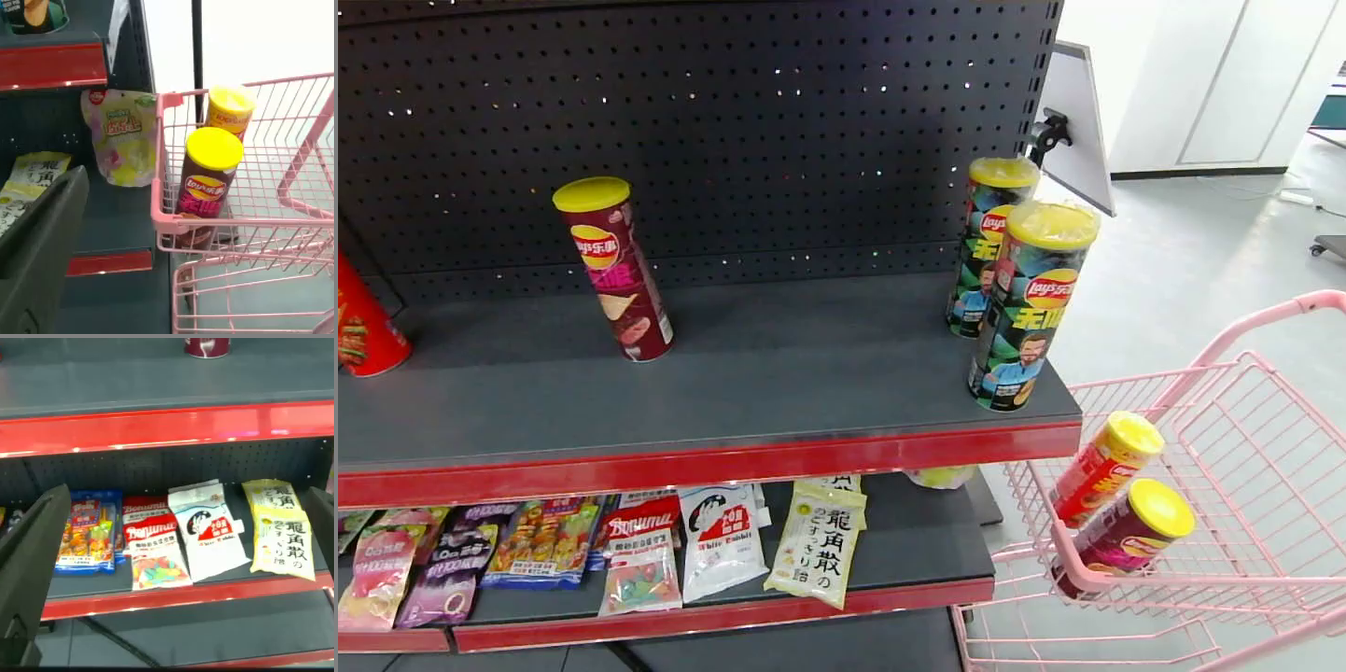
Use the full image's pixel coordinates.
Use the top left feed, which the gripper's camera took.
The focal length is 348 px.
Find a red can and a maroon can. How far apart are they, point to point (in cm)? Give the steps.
Red can: at (227, 106), depth ~ 47.3 cm
Maroon can: at (209, 173), depth ~ 40.2 cm
Gap in the image plane ~ 10.0 cm
Depth gap = 47.3 - 40.2 = 7.1 cm
Total distance = sqrt(gap in the image plane**2 + depth gap**2) = sqrt(10.0**2 + 7.1**2) = 12.3 cm
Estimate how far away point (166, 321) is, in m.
0.965
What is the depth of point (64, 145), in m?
0.822
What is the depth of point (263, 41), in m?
2.427
